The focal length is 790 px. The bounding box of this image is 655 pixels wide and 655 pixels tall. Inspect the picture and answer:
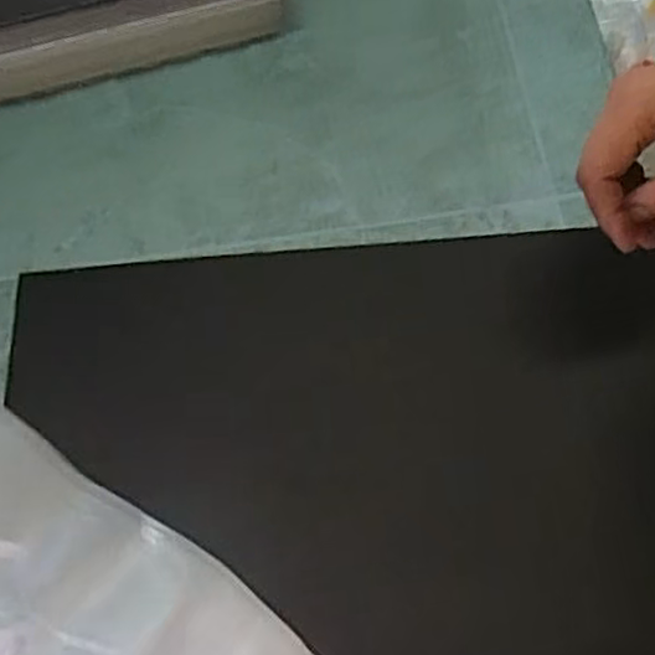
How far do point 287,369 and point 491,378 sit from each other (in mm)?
114

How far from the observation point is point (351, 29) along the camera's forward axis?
543 mm

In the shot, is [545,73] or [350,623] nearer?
[350,623]

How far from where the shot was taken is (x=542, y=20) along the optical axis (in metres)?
0.538

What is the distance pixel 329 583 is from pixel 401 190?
23.3cm

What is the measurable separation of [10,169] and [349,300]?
242mm

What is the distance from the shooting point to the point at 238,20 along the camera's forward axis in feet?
1.721

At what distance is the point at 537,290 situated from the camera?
44.7cm

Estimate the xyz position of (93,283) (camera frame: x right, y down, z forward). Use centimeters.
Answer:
(-13.4, -2.7, 46.8)

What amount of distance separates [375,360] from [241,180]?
0.152 metres

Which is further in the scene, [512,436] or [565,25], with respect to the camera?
[565,25]

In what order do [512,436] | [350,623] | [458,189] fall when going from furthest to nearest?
1. [458,189]
2. [512,436]
3. [350,623]

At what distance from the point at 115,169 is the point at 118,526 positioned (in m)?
0.305

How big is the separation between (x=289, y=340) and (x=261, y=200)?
0.104 meters

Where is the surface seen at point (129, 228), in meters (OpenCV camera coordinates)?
(-0.122, -0.062, 0.498)

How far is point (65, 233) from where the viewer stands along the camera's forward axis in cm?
50.3

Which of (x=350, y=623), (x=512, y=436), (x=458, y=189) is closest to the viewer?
(x=350, y=623)

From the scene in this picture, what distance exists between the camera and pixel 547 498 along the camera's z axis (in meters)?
0.412

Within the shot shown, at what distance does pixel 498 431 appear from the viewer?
43.1 cm

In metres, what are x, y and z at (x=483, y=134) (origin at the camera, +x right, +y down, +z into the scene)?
(0.103, -0.128, 0.511)

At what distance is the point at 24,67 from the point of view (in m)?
0.516

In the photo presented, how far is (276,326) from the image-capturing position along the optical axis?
1.477ft
